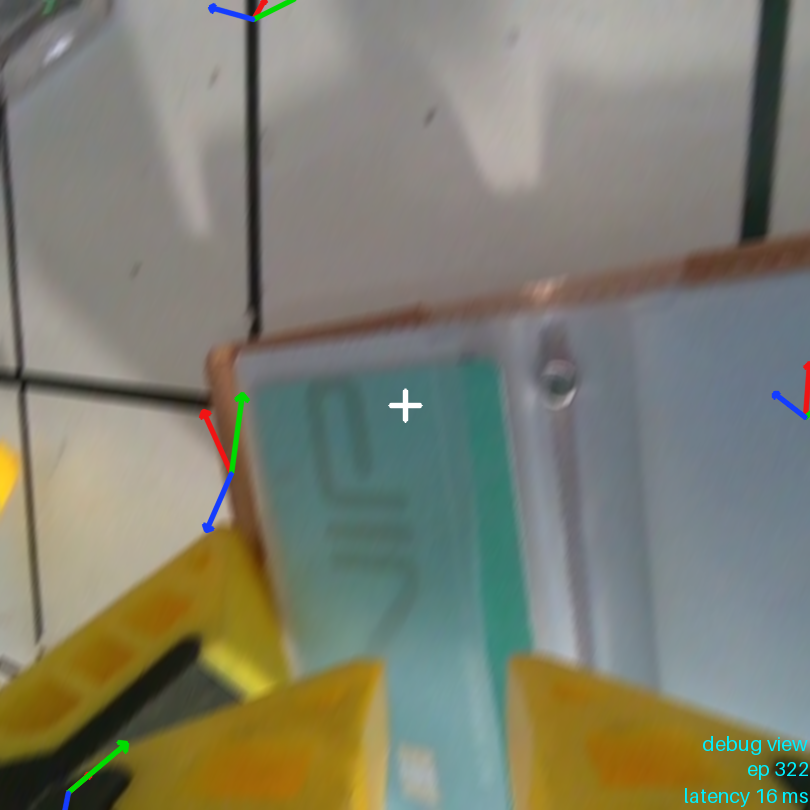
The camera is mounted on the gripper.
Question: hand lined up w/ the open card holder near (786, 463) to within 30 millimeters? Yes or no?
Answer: No

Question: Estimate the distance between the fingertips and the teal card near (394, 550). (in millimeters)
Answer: 37 millimeters in a straight line.

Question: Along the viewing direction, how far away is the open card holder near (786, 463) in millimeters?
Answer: 98 millimeters.

